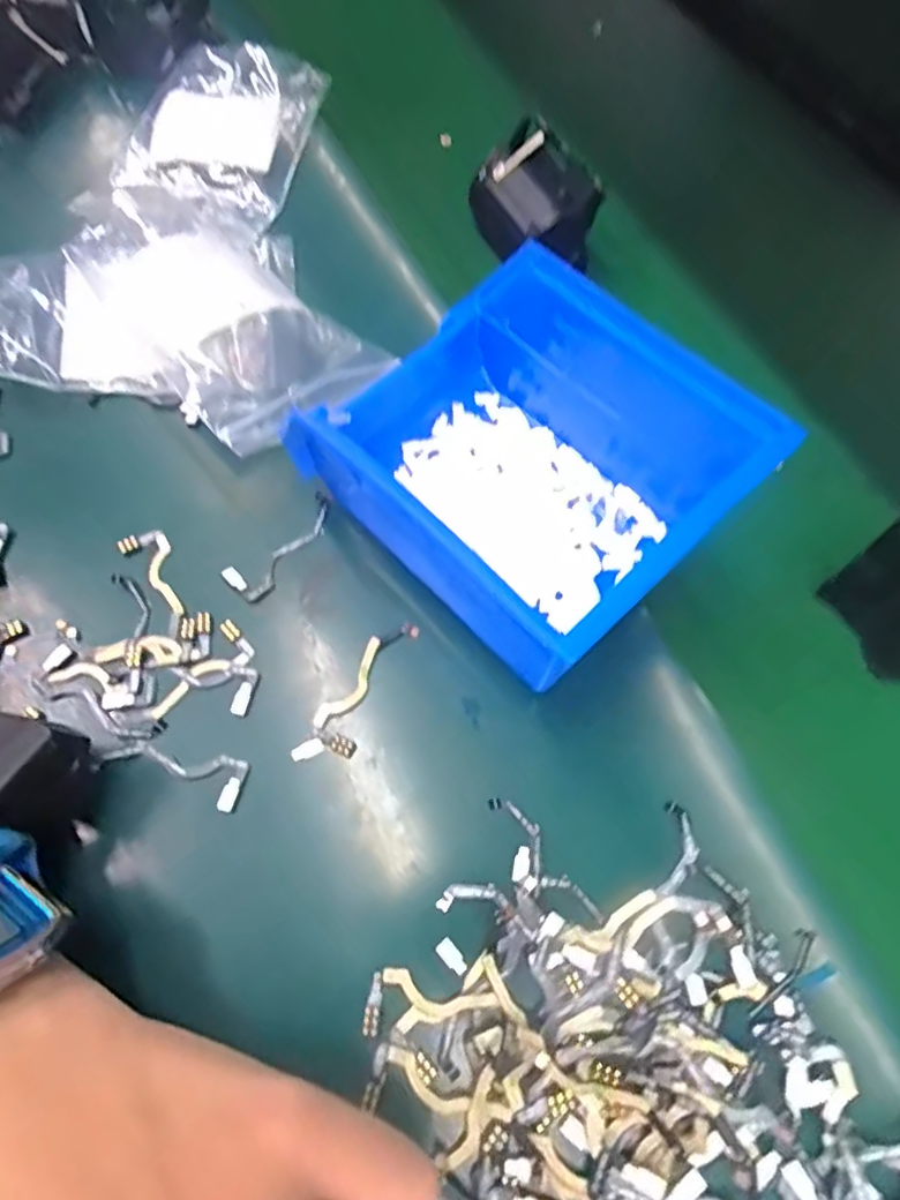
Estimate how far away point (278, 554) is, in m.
0.263
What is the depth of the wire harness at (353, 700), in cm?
24.0
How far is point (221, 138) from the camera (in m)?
0.361
